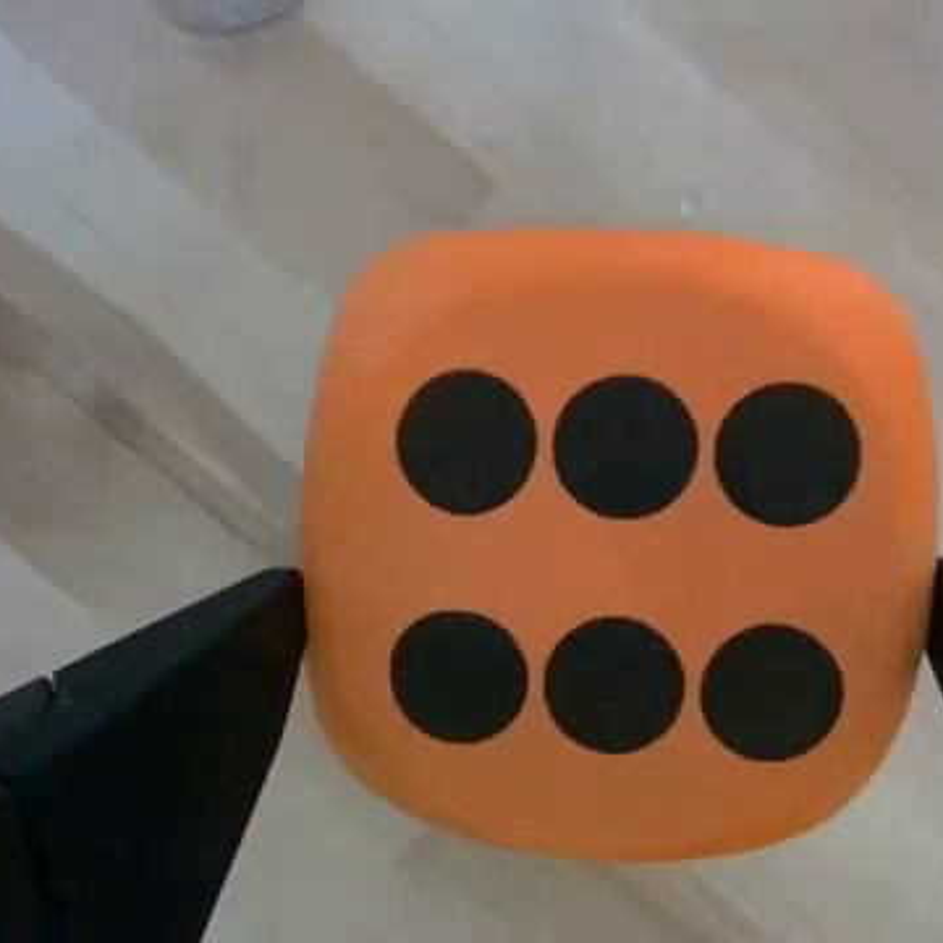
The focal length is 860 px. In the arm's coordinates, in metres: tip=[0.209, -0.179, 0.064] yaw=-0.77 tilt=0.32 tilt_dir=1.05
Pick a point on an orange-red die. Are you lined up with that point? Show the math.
Orange-red die: pixel (616, 546)
Where the gripper would land: (633, 610)
Offset right in the picture: about -0.002 m
Offset up in the picture: about 0.009 m
Picture right, in the arm's axes = (cos(yaw), sin(yaw)) = (cos(-0.77), sin(-0.77)) = (0.718, -0.696)
Picture up, in the arm's axes = (-sin(yaw), cos(yaw)) = (0.696, 0.718)
Move = offset right * picture right + offset up * picture up = -0.002 * (0.718, -0.696) + 0.009 * (0.696, 0.718) = (0.005, 0.008) m
Target = tip + move = (0.209, -0.179) + (0.005, 0.008) = (0.214, -0.171) m
Distance to move = sqrt(0.005^2 + 0.008^2) = 0.009 m
Lined up (within 0.02 m)? 0.009 < 0.02, so yes
